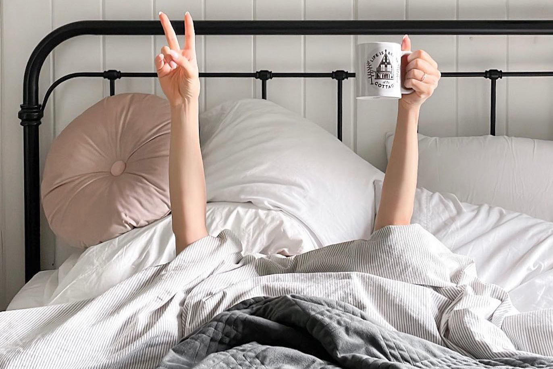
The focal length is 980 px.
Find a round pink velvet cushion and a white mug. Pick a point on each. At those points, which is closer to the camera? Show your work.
Round pink velvet cushion: at (109, 169), depth ≈ 208.6 cm
White mug: at (380, 71), depth ≈ 161.6 cm
Depths: 161.6 < 208.6
Closer to the camera: white mug
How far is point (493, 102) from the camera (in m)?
2.305
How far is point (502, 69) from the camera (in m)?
2.322
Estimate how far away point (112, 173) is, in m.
2.074
